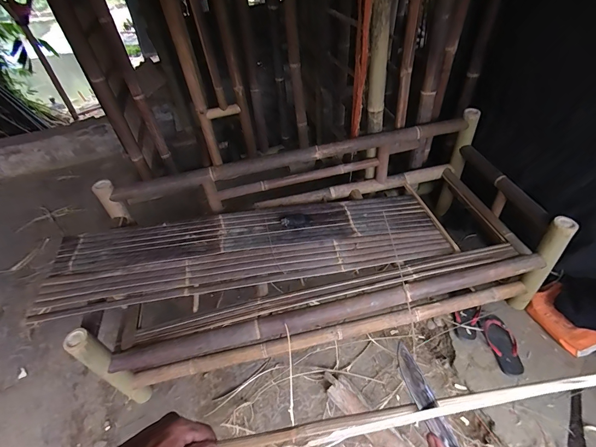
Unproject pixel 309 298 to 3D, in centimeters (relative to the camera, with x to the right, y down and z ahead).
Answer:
(4.2, 27.0, 119.0)

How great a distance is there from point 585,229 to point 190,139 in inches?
94.15

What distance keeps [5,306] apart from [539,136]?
248.3 cm

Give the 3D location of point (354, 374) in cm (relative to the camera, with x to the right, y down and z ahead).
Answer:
(22.0, 59.3, 129.8)

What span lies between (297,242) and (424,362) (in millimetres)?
697

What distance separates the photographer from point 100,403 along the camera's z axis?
1.291 metres

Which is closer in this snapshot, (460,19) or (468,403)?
(468,403)

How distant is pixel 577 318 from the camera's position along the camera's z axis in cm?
124.5

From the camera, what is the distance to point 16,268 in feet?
6.066

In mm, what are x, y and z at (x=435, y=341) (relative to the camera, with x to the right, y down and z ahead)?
(565, 487, 1360)

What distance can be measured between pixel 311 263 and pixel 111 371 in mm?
764

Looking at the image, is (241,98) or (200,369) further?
(241,98)

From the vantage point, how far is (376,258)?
127.6cm

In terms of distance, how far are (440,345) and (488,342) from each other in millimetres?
175

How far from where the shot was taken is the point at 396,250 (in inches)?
50.66

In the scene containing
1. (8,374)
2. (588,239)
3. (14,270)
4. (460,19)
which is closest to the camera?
(588,239)

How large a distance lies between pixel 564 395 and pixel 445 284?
53.9 cm

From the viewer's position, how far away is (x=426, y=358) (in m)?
1.332

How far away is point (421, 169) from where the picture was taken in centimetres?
160.2

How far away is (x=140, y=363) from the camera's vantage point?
3.623 feet

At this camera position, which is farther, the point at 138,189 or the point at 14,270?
the point at 14,270

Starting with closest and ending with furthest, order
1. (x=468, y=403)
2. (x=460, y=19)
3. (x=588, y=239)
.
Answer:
(x=468, y=403), (x=588, y=239), (x=460, y=19)

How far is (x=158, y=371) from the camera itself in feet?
4.012
